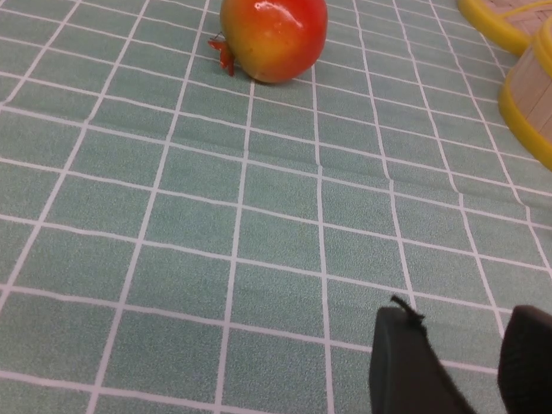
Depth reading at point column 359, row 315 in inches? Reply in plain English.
Point column 359, row 315 sits about 10.2 inches away.
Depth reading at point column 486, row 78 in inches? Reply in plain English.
Point column 486, row 78 sits about 19.8 inches away.
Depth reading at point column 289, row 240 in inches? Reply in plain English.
Point column 289, row 240 sits about 11.2 inches away.
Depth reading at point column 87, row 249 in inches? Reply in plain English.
Point column 87, row 249 sits about 9.6 inches away.
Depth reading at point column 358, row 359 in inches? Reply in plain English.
Point column 358, row 359 sits about 9.5 inches away.
